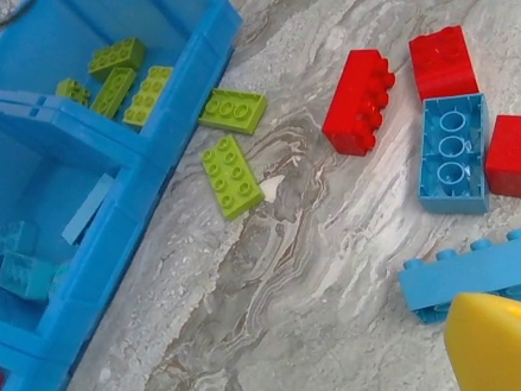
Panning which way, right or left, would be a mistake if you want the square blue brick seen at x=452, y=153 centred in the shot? left
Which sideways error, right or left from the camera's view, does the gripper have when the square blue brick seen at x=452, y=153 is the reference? left
